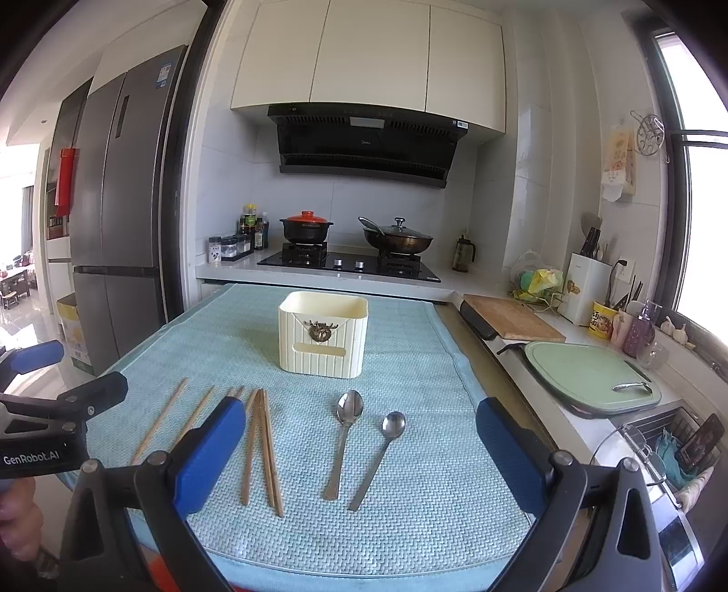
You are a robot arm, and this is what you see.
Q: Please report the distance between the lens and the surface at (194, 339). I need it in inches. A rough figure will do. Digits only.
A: 23
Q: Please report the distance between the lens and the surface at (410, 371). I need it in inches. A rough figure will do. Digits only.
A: 22
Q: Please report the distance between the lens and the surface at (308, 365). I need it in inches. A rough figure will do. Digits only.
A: 20
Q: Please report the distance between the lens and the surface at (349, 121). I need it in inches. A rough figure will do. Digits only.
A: 42
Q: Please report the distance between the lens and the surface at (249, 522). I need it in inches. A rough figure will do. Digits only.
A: 9
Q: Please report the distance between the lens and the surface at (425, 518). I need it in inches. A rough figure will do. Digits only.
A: 10
